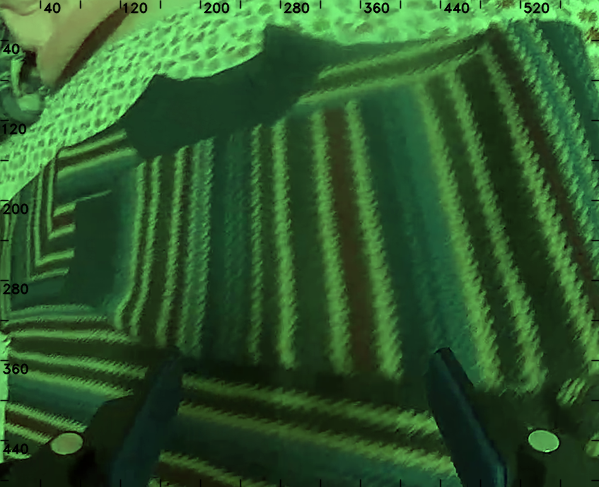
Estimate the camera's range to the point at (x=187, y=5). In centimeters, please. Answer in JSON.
{"value_cm": 39.2}
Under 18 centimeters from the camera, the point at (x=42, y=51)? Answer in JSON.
{"value": false}
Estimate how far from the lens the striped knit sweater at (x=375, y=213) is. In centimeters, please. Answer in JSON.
{"value_cm": 21.9}
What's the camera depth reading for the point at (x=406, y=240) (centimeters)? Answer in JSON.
{"value_cm": 20.8}
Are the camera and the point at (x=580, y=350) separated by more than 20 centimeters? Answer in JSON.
{"value": false}
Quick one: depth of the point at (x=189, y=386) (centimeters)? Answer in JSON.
{"value_cm": 25.5}
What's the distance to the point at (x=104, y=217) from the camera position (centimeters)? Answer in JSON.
{"value_cm": 34.2}
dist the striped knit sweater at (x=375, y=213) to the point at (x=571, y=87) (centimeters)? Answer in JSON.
{"value_cm": 11.8}
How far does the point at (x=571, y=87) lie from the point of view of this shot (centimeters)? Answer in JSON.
{"value_cm": 16.4}
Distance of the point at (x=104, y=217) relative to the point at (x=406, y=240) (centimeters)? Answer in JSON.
{"value_cm": 25.7}
